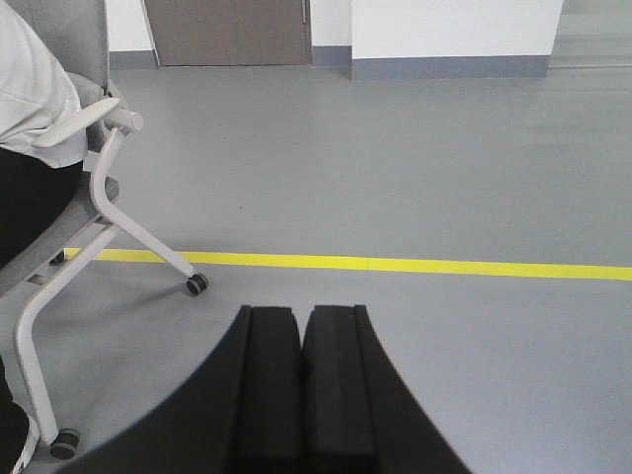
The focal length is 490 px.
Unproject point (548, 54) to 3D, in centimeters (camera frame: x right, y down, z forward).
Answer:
(119.6, -78.7, 242.8)

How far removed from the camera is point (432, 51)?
8.166 ft

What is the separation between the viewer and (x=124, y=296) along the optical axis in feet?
4.527

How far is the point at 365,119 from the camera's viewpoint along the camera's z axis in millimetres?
2216

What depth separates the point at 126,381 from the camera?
3.765 ft

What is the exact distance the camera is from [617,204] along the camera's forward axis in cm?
159.1

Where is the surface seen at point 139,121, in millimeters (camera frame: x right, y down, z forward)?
(-337, -190, 1005)

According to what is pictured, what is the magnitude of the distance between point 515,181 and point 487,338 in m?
0.756

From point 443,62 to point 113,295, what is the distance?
6.427 feet

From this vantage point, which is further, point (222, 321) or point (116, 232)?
point (222, 321)

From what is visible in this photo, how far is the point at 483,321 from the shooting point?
4.035 feet

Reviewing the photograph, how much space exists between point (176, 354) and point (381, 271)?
0.596 m

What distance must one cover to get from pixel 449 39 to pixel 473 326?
1.706 m

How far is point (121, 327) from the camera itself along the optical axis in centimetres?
128.5

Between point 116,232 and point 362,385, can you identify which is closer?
point 362,385

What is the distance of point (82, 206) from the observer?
0.992 metres

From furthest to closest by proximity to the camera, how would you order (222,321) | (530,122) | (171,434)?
(530,122) > (222,321) > (171,434)

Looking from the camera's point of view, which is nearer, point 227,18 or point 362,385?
point 362,385

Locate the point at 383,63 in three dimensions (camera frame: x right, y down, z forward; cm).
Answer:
(40.9, -78.6, 255.2)

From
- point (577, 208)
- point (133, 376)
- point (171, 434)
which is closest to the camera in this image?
point (171, 434)

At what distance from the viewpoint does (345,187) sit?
177.9cm

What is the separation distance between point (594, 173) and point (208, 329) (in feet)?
4.701

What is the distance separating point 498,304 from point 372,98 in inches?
55.35
